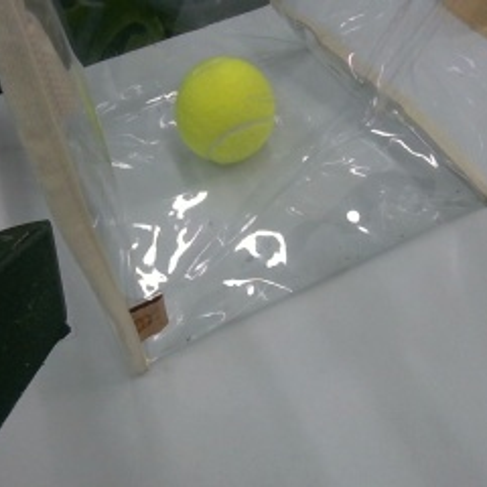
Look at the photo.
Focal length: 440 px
the ball at pixel (x=226, y=110) physical width (millimeters) ... 64
the bag at pixel (x=276, y=234) depth from viewpoint (millimeters) ... 281
